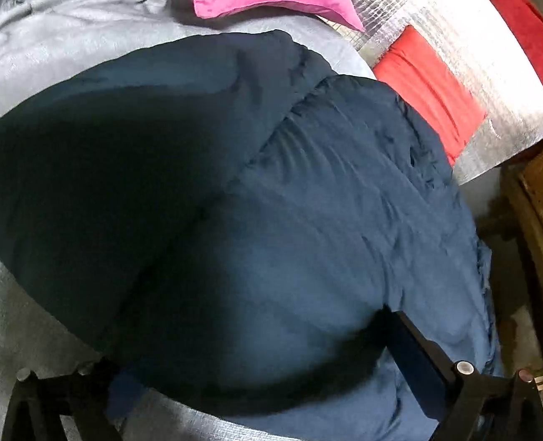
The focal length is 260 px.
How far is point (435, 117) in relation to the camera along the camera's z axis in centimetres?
61.9

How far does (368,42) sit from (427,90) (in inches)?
10.78

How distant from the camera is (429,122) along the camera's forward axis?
0.620 meters

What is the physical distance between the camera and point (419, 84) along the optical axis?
1.968 feet

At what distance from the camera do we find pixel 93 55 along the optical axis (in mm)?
134

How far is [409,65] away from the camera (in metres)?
0.593

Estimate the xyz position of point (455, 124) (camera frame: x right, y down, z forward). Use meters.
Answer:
(0.594, -0.327, 0.633)

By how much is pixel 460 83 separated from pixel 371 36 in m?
0.346

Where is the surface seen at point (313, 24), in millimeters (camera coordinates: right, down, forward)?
(76, -362, 366)

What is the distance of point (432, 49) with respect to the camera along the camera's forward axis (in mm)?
582

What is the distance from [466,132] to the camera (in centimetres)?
65.3

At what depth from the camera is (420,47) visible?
582 mm

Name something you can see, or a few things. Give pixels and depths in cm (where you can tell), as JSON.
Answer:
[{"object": "silver quilted sheet", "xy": [470, 57]}, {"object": "grey bedcover", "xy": [2, 78]}, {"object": "folded red cloth", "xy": [428, 82], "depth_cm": 60.1}, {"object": "navy garment", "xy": [256, 212]}]

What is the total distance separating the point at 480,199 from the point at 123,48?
126.2 centimetres

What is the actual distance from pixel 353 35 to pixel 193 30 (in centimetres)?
74.4
